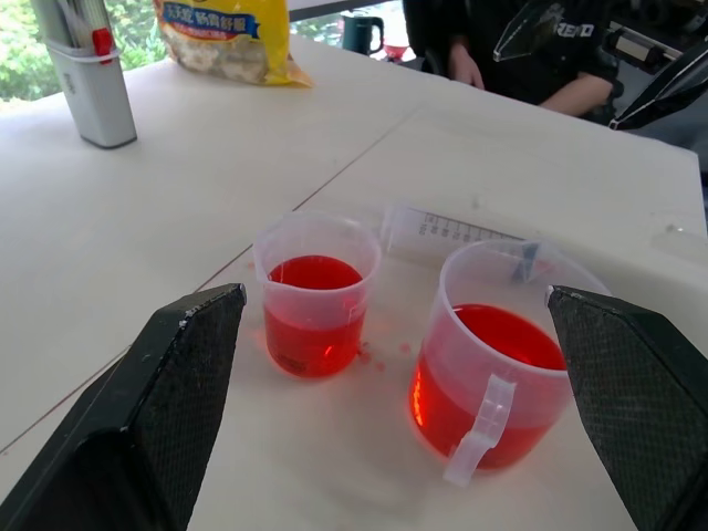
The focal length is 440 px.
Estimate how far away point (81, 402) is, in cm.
6.0
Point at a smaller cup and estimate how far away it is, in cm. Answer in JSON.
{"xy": [319, 293], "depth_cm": 23.6}
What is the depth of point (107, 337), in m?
0.300
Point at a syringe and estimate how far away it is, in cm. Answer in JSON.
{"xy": [464, 232], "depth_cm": 36.5}
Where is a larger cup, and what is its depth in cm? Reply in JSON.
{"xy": [505, 366], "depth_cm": 18.9}
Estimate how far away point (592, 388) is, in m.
0.083
